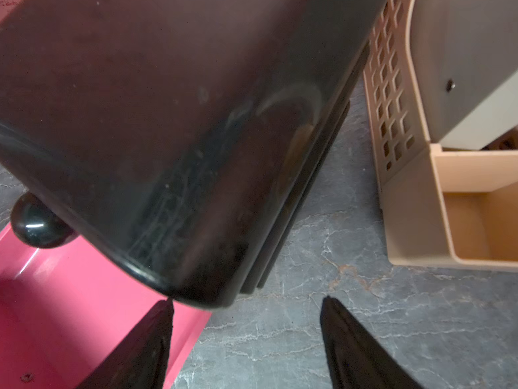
Project the fingertip-to-black knob @ x=40, y=228 vector onto the approach axis: how long is it, in cm?
Roughly 2.2 cm.
right shift needed to reach the black knob @ x=40, y=228? True or false?
False.
How much up or down, in tool terms, separates the jaws' aim from the black knob @ x=40, y=228, in cm?
Up 2.4 cm.
